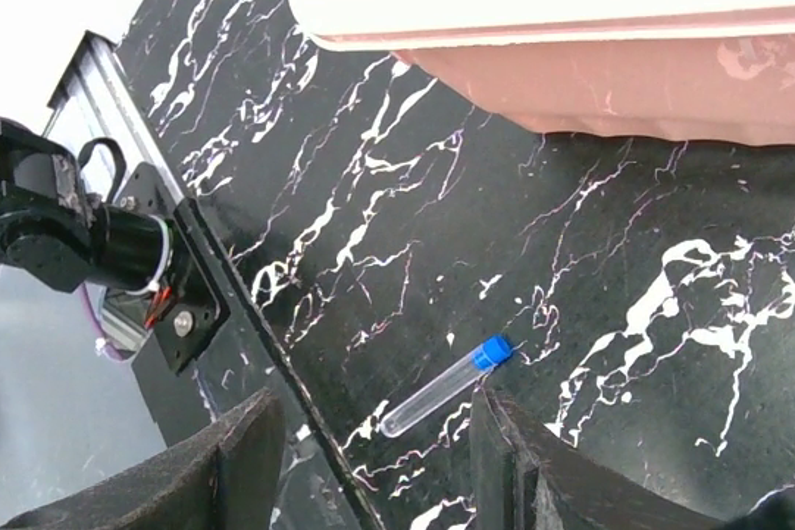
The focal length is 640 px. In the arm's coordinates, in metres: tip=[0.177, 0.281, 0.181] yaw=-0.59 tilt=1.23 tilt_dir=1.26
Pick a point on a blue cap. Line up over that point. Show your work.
Blue cap: pixel (494, 351)
Where the gripper would land: (620, 441)
Offset right in the picture ≈ -0.054 m
Offset up in the picture ≈ 0.046 m
Picture right, in the arm's axes = (cos(yaw), sin(yaw)) = (cos(-0.59), sin(-0.59)) = (0.831, -0.556)
Picture up, in the arm's axes = (-sin(yaw), cos(yaw)) = (0.556, 0.831)
Move = offset right · picture right + offset up · picture up = -0.054 · (0.831, -0.556) + 0.046 · (0.556, 0.831) = (-0.019, 0.068) m
Goal = tip + move = (0.177, 0.281) + (-0.019, 0.068) = (0.158, 0.349) m
Length of the move = √((-0.019)² + 0.068²) = 0.071 m
Lined up already (within 0.02 m)? 0.071 ≥ 0.02, so no
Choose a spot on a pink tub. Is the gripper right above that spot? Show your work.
Pink tub: pixel (745, 56)
Where the gripper would land: (620, 441)
Offset right in the picture ≈ 0.081 m
Offset up in the picture ≈ 0.094 m
Picture right, in the arm's axes = (cos(yaw), sin(yaw)) = (cos(-0.59), sin(-0.59)) = (0.831, -0.556)
Picture up, in the arm's axes = (-sin(yaw), cos(yaw)) = (0.556, 0.831)
Move = offset right · picture right + offset up · picture up = 0.081 · (0.831, -0.556) + 0.094 · (0.556, 0.831) = (0.120, 0.033) m
Goal = tip + move = (0.177, 0.281) + (0.120, 0.033) = (0.297, 0.314) m
Length of the move = √(0.120² + 0.033²) = 0.124 m
Lined up (within 0.02 m)? 0.124 ≥ 0.02, so no
